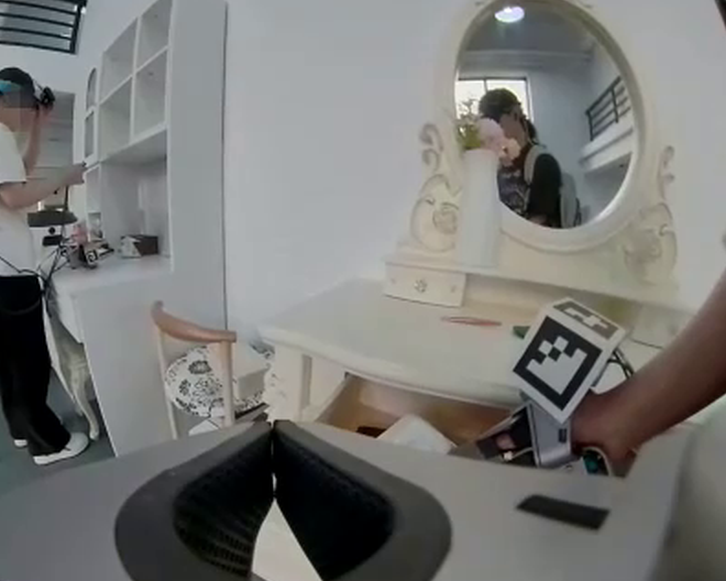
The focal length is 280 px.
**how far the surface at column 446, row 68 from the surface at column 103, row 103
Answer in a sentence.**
The direct distance between the surface at column 446, row 68 and the surface at column 103, row 103 works out to 1466 mm.

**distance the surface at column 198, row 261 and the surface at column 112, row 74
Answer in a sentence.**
The actual distance between the surface at column 198, row 261 and the surface at column 112, row 74 is close to 1153 mm.

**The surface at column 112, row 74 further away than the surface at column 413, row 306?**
yes

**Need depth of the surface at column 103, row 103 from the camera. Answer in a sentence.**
The z-distance from the camera to the surface at column 103, row 103 is 781 mm.

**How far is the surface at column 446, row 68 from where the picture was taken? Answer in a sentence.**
Looking through the camera, the surface at column 446, row 68 is about 589 mm away.

